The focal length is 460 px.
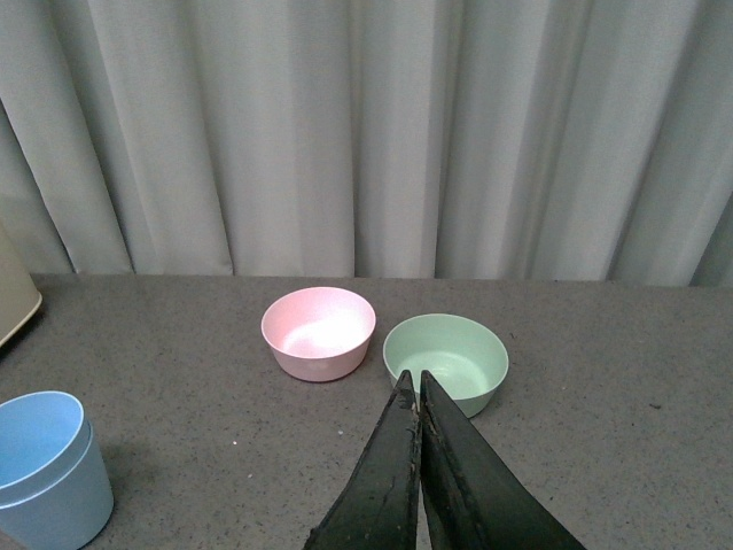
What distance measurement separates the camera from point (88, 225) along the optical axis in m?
0.590

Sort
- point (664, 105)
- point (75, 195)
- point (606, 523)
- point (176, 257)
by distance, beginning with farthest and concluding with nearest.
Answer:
point (176, 257) > point (75, 195) > point (664, 105) > point (606, 523)

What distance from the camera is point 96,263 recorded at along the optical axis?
63.4cm

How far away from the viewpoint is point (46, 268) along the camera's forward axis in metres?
0.639

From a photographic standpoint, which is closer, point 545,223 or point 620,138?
point 620,138

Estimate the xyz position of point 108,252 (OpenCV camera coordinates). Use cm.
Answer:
(-35.2, -3.1, 62.0)

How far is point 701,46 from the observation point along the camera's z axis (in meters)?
0.510

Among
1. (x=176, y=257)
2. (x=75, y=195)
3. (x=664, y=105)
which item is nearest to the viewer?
(x=664, y=105)

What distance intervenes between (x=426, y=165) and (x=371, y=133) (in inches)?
3.09

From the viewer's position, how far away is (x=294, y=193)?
56.7 cm

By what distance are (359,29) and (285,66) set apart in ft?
0.309

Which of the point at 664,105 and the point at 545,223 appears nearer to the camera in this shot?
the point at 664,105

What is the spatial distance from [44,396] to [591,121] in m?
0.618

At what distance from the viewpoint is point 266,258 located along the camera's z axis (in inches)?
24.98

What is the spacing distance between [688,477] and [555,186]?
37.6 cm

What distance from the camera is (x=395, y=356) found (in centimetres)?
46.4

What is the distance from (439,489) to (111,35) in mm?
532

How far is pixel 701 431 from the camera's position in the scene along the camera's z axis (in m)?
0.414

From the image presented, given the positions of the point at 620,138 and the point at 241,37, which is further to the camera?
the point at 620,138

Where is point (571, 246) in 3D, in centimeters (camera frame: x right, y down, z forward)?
(28.8, -4.0, 63.7)

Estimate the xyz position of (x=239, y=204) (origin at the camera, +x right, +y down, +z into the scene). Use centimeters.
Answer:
(-16.5, -9.1, 59.4)

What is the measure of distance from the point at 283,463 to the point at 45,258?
0.485 m

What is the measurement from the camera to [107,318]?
557 millimetres
